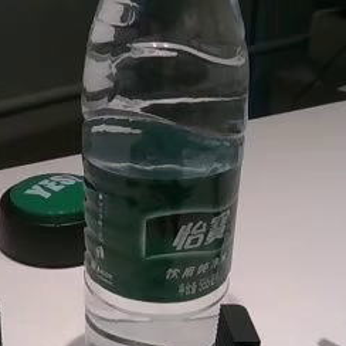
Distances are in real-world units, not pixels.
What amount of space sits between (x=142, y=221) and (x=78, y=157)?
32.7cm

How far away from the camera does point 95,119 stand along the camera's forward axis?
0.678 feet

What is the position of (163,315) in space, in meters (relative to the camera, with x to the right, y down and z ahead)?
(-0.004, 0.058, 0.228)

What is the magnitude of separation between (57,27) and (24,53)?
0.082m

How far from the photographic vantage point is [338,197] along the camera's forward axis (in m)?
0.479

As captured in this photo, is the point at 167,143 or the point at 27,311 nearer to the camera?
the point at 167,143

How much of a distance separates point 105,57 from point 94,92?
0.047 feet

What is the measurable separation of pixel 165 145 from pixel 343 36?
43.29 inches

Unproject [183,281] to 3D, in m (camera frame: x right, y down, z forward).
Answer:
(0.004, 0.043, 0.223)

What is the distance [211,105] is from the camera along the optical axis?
0.199m

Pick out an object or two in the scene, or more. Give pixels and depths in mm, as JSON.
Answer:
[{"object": "bottle", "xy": [166, 156], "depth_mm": 202}]

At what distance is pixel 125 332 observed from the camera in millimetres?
234

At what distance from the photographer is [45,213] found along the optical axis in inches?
13.97

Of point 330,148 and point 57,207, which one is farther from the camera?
point 330,148

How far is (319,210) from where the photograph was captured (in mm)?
455

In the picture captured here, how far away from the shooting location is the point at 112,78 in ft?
0.646

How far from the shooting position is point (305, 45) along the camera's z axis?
1334 millimetres
